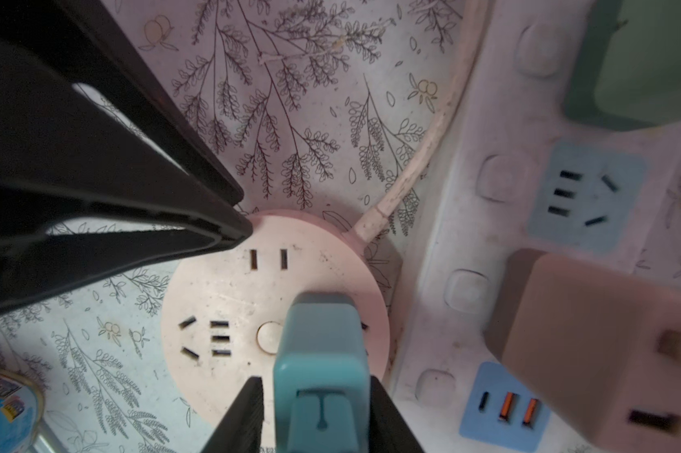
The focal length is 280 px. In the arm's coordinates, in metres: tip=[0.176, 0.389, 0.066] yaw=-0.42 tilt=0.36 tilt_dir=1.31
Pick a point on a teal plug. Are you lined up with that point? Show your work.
Teal plug: pixel (322, 359)
Going straight down, the gripper lands at: (307, 394)
Error right in the image ≈ 0.005 m
Error up in the image ≈ 0.023 m
Image right, in the arm's axes = (cos(yaw), sin(yaw)) = (cos(-0.42), sin(-0.42)) = (0.913, -0.408)
Image up, in the arm's axes = (-sin(yaw), cos(yaw)) = (0.408, 0.913)
Move = error right · image right + error up · image up = 0.005 · (0.913, -0.408) + 0.023 · (0.408, 0.913) = (0.014, 0.019) m
New position = tip + move = (0.176, 0.389) + (0.014, 0.019) = (0.190, 0.408) m
Distance to move = √(0.014² + 0.019²) = 0.024 m
Lined up (within 0.02 m)? 0.024 ≥ 0.02, so no
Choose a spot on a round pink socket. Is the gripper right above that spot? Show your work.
Round pink socket: pixel (229, 296)
Going straight down, the gripper lands at: (307, 394)
Error right in the image ≈ -0.034 m
Error up in the image ≈ 0.025 m
Image right, in the arm's axes = (cos(yaw), sin(yaw)) = (cos(-0.42), sin(-0.42)) = (0.913, -0.408)
Image up, in the arm's axes = (-sin(yaw), cos(yaw)) = (0.408, 0.913)
Move = error right · image right + error up · image up = -0.034 · (0.913, -0.408) + 0.025 · (0.408, 0.913) = (-0.021, 0.037) m
New position = tip + move = (0.176, 0.389) + (-0.021, 0.037) = (0.155, 0.426) m
Distance to move = √((-0.021)² + 0.037²) = 0.043 m
Lined up (within 0.02 m)? 0.043 ≥ 0.02, so no
